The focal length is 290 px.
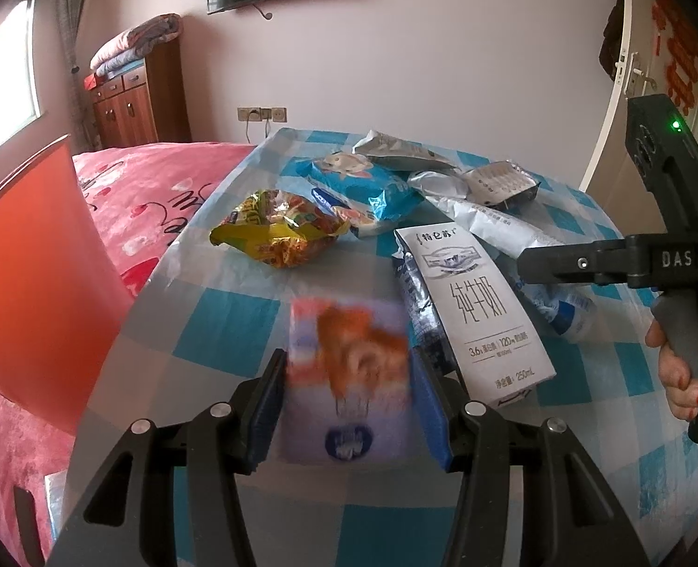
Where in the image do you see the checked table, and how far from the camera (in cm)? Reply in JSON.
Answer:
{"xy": [241, 322], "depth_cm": 16.4}

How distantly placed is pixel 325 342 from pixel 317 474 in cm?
6.8

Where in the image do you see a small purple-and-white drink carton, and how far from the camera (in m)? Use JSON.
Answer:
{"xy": [348, 369], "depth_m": 0.098}

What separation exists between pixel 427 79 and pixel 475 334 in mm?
1369

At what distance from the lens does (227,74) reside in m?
1.249

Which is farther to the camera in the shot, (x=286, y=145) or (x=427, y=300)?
(x=286, y=145)

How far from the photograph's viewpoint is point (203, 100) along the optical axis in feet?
4.620

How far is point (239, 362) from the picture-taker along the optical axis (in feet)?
0.483

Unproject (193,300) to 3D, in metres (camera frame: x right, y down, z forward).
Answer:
(-0.104, 0.012, 0.170)

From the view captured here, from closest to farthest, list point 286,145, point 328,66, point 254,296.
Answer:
point 254,296 → point 286,145 → point 328,66

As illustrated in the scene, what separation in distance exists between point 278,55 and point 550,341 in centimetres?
165.2

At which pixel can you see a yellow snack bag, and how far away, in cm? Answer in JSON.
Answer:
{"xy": [278, 229], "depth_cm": 18.3}

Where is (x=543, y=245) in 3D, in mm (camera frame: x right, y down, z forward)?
(114, -22, 138)

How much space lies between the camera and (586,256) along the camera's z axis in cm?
9.7

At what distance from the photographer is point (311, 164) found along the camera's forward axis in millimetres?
222

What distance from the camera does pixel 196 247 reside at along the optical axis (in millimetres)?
201

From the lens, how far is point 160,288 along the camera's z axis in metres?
0.172

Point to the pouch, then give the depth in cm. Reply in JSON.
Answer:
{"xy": [493, 224], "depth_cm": 15.8}

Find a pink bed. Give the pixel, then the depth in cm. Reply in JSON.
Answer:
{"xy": [157, 183], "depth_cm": 50.7}

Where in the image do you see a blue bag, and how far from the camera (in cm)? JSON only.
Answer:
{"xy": [362, 187], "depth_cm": 21.2}

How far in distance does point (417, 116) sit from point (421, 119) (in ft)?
0.071

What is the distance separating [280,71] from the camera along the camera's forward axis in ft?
3.899

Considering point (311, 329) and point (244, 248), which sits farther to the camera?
point (244, 248)
